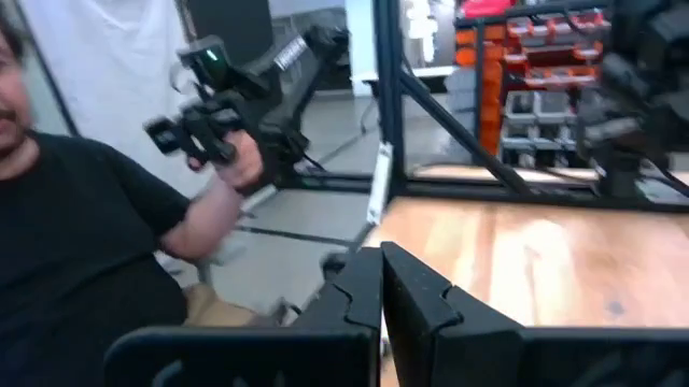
From the camera, how far is the controller at column 206, row 141 in inches? 22 inches
The point at column 437, row 247: more than 50 inches from the lens or not? No
the camera and the point at column 549, row 320 more than 9 inches apart? Yes
